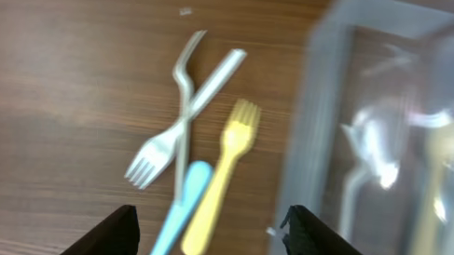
If you rotated this photo by 180 degrees, would the blue utensil at (x=193, y=187) be the higher of the two, compared with the yellow fork at (x=239, y=133)? Answer: yes
After a 180-degree roll of the camera about its lens axis, is the white plastic fork at (x=154, y=157) pictured to the right or left of the yellow fork at (x=239, y=133)? Answer: right
On a slide of this picture viewed from its reverse side, which way from the white plastic fork at (x=154, y=157) is the yellow fork at (x=239, y=133), right or left? Answer: left
